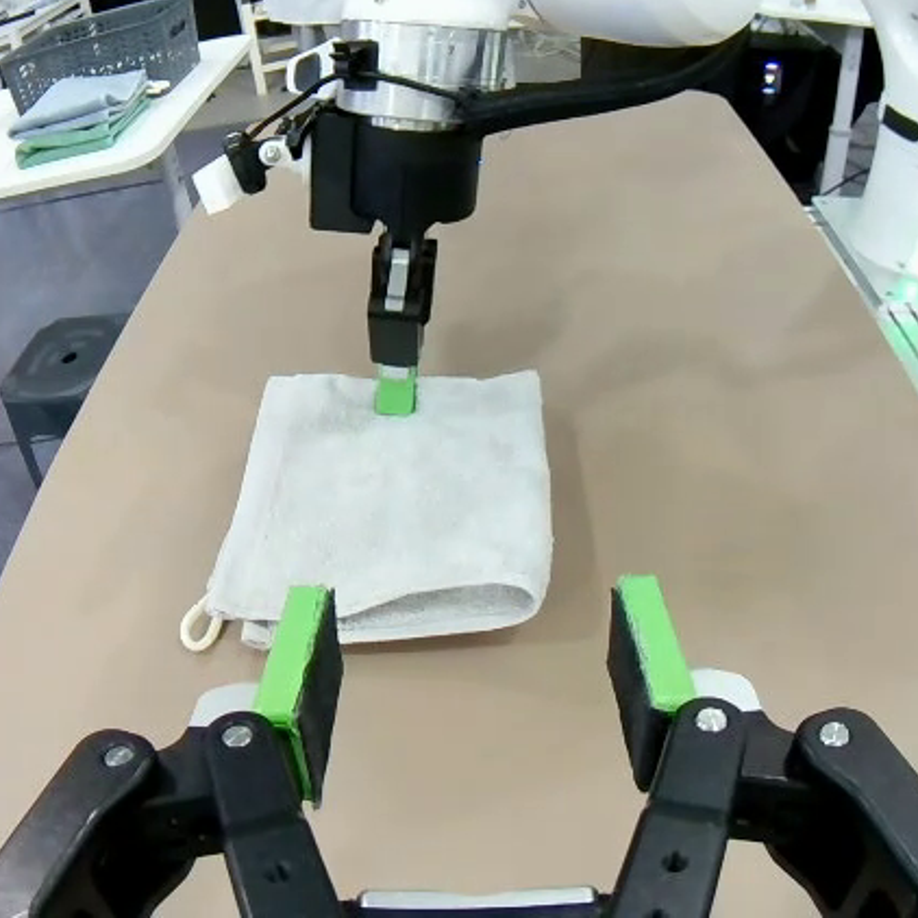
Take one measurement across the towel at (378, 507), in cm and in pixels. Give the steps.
Actual size ≈ 18.2 cm
Opposite edges: (235, 513), (550, 500)
Size in pixels = √((550 - 235)² + (513 - 500)²) = 315 px
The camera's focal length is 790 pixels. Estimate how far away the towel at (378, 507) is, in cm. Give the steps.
Depth = focal length · actual size / size in pixels = 790 · 18.2 / 315 = 45.6 cm
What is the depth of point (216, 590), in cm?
39.8
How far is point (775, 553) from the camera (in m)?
0.40
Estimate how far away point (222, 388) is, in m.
0.54
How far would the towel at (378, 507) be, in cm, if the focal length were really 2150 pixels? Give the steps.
Depth = focal length · actual size / size in pixels = 2150 · 18.2 / 315 = 124.2 cm
